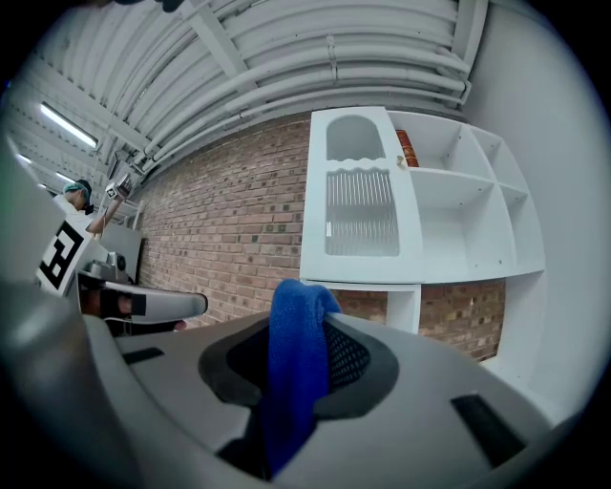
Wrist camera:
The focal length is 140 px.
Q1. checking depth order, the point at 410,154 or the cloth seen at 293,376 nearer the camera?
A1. cloth seen at 293,376

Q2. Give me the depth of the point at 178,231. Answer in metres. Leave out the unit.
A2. 1.031

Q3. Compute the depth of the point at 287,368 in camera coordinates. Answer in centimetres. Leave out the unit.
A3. 7.1

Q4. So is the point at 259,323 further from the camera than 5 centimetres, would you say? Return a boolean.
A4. true

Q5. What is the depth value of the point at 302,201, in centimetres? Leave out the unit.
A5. 75.6

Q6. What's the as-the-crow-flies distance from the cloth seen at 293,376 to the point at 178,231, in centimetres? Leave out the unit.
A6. 147.8

